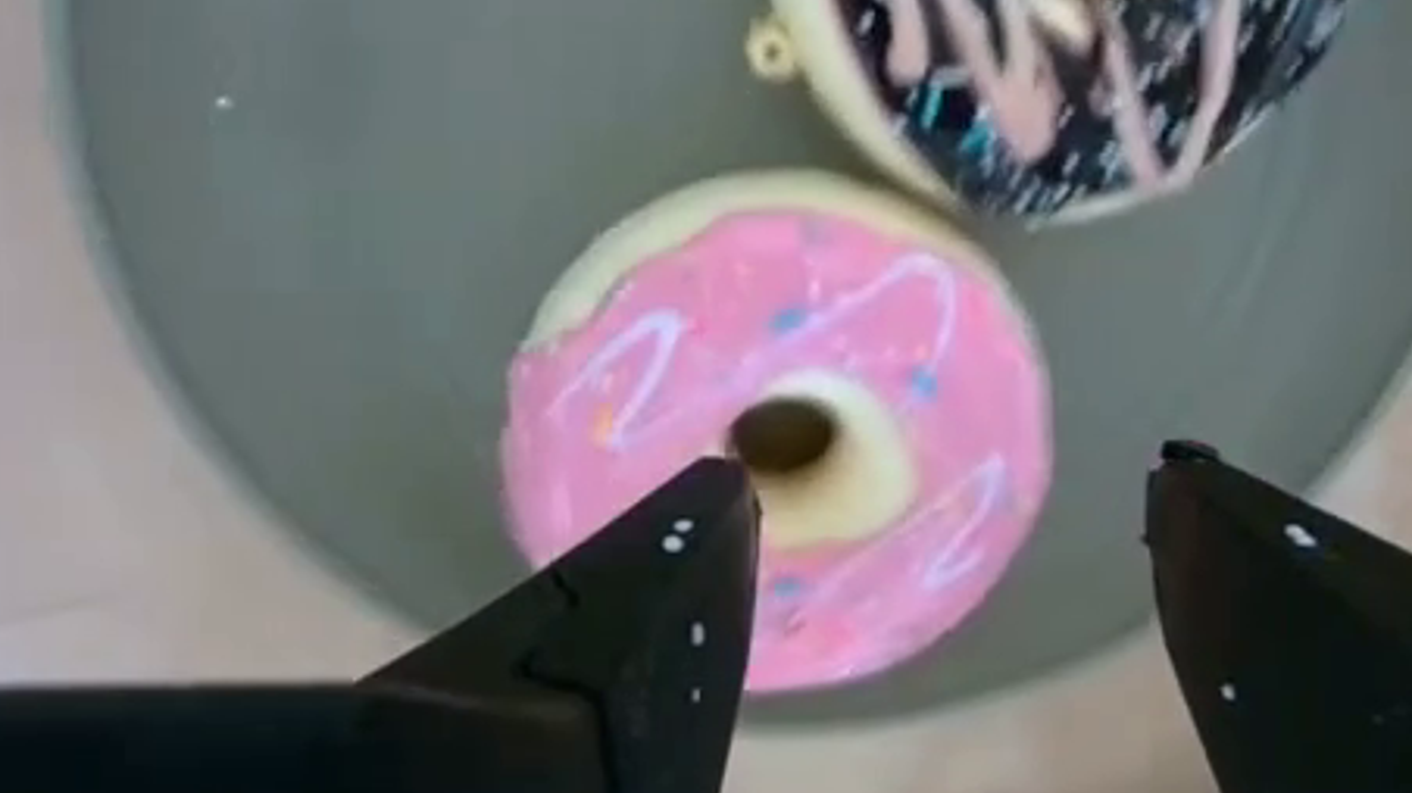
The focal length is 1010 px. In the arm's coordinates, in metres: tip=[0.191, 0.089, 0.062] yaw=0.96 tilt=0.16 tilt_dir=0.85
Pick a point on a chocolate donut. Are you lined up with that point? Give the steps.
Chocolate donut: at (1048, 95)
Where the gripper would land: (898, 369)
Error right in the image ≈ 0.021 m
Error up in the image ≈ 0.034 m
Image right, in the arm's axes = (cos(yaw), sin(yaw)) = (cos(0.96), sin(0.96)) = (0.574, 0.819)
Image up, in the arm's axes = (-sin(yaw), cos(yaw)) = (-0.819, 0.574)
Move = error right × image right + error up × image up = 0.021 × (0.574, 0.819) + 0.034 × (-0.819, 0.574) = (-0.016, 0.037) m
Goal = tip + move = (0.191, 0.089) + (-0.016, 0.037) = (0.175, 0.126) m
Distance to move = √((-0.016)² + 0.037²) = 0.040 m
Lined up (within 0.02 m)? 0.040 ≥ 0.02, so no
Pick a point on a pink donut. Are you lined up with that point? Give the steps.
Pink donut: at (798, 288)
Where the gripper would land: (898, 369)
Error right in the image ≈ -0.014 m
Error up in the image ≈ 0.012 m
Image right, in the arm's axes = (cos(yaw), sin(yaw)) = (cos(0.96), sin(0.96)) = (0.574, 0.819)
Image up, in the arm's axes = (-sin(yaw), cos(yaw)) = (-0.819, 0.574)
Move = error right × image right + error up × image up = -0.014 × (0.574, 0.819) + 0.012 × (-0.819, 0.574) = (-0.018, -0.005) m
Goal = tip + move = (0.191, 0.089) + (-0.018, -0.005) = (0.173, 0.084) m
Distance to move = √((-0.018)² + (-0.005)²) = 0.019 m
Lined up (within 0.02 m)? 0.019 < 0.02, so yes
